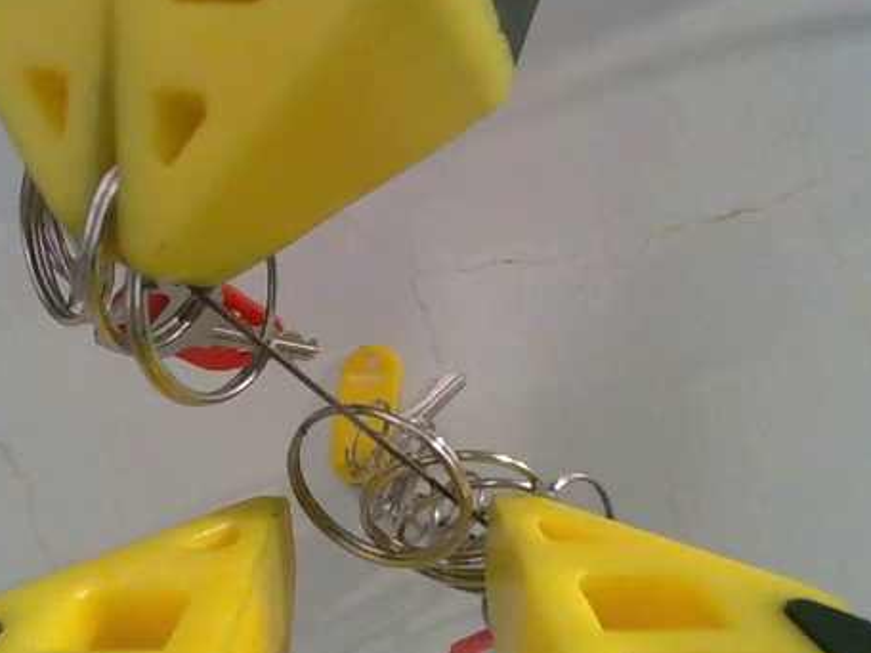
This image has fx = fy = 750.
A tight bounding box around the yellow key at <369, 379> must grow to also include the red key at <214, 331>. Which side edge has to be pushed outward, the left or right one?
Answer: Left
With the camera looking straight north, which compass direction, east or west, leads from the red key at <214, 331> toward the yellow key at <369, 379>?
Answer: East
